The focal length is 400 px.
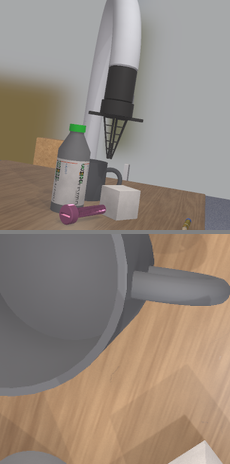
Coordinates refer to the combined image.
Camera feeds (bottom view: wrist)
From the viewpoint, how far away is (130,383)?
0.225 metres

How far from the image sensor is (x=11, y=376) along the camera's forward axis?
0.161m

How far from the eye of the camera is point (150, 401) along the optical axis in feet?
0.739

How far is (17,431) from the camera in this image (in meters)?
0.246

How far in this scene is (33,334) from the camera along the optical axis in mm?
217

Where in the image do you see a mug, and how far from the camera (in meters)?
(15, 262), 0.217 meters

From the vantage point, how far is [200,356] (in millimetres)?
214
